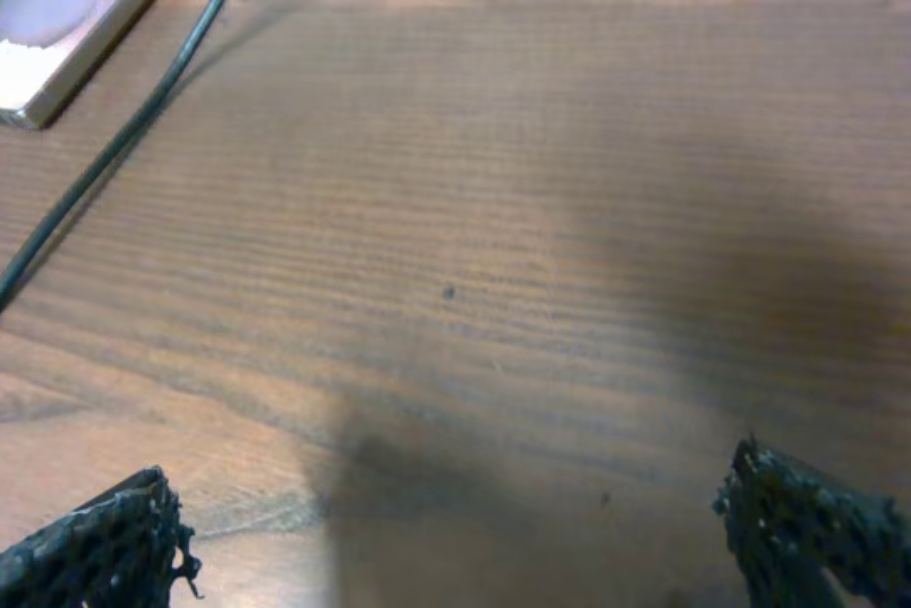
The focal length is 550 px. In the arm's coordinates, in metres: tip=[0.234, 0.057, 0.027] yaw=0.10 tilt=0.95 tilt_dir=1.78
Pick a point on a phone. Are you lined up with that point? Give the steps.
Phone: pixel (9, 76)
Spot straight below the gripper: (457, 530)
Error right in the image ≈ -0.182 m
Error up in the image ≈ 0.175 m
Image right, in the arm's axes = (cos(yaw), sin(yaw)) = (cos(0.10), sin(0.10)) = (0.995, 0.100)
Image up, in the arm's axes = (-sin(yaw), cos(yaw)) = (-0.100, 0.995)
Move = error right * image right + error up * image up = -0.182 * (0.995, 0.100) + 0.175 * (-0.100, 0.995) = (-0.199, 0.156) m
Target = tip + move = (0.234, 0.057) + (-0.199, 0.156) = (0.035, 0.213) m
Distance to move = sqrt((-0.199)^2 + 0.156^2) = 0.253 m
Lined up (within 0.02 m)? 0.253 >= 0.02, so no
